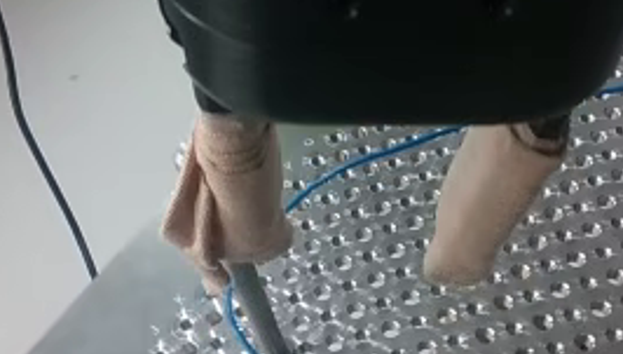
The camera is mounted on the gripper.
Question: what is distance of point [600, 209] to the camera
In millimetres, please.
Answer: Along the camera's viewing axis, point [600, 209] is 369 mm out.

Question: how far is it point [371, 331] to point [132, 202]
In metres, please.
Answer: Point [132, 202] lies at a distance from point [371, 331] of about 0.17 m.

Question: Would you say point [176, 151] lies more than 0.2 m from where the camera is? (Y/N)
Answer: Y

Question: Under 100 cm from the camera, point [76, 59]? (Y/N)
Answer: Y

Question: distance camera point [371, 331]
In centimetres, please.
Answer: Looking through the camera, point [371, 331] is about 34 cm away.

